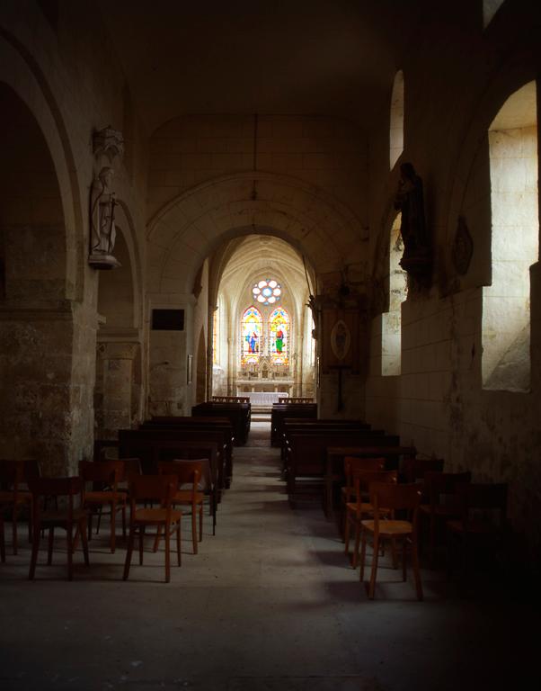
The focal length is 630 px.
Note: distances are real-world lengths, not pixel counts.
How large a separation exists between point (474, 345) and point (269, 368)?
24.8 m

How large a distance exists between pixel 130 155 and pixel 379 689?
9.81 metres

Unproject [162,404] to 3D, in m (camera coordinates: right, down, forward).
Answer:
(-2.13, 1.16, 12.34)

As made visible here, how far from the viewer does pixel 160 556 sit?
5441 mm

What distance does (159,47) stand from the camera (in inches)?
392

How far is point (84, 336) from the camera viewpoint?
787 centimetres

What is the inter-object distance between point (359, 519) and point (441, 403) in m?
2.51

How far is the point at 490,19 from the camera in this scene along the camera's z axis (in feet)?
20.0

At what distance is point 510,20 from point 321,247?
7346mm

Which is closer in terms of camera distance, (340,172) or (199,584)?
(199,584)

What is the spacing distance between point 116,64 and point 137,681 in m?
9.38

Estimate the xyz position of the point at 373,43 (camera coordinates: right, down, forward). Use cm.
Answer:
(159, -467, 973)

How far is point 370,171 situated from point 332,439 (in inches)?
253

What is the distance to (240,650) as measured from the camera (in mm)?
3496

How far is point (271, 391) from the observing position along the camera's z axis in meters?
29.8

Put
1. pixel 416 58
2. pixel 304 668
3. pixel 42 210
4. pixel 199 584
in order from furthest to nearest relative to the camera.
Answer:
pixel 416 58 → pixel 42 210 → pixel 199 584 → pixel 304 668

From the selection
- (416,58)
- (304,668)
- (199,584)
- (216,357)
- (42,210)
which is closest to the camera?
(304,668)

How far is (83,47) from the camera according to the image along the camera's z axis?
8070mm

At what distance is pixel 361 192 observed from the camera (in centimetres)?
1243

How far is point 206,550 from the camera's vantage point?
573 centimetres

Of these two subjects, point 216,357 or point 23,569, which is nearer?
point 23,569

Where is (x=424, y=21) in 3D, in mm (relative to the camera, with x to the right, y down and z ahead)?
(2065, -4342, 8422)

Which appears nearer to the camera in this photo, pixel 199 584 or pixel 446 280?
pixel 199 584
